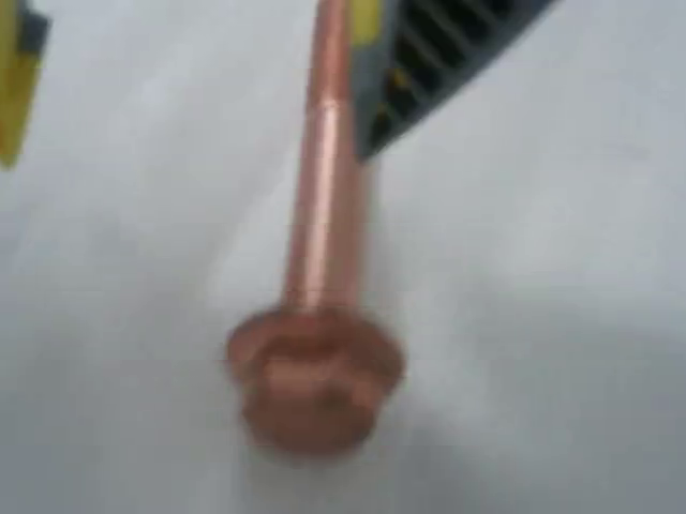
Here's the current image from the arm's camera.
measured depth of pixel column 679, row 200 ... 15.4 cm
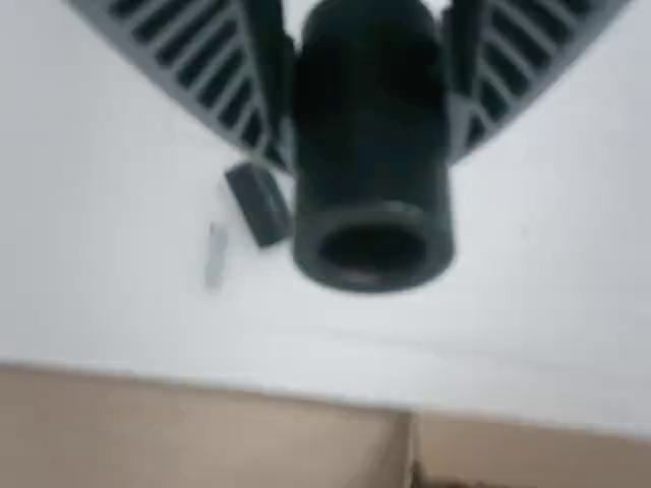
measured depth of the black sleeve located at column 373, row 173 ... 7.7 cm
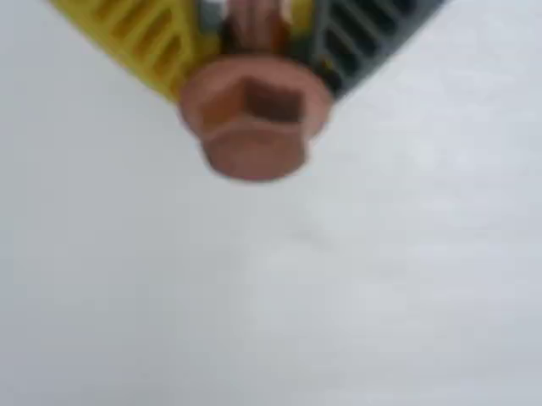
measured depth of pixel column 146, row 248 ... 24.9 cm
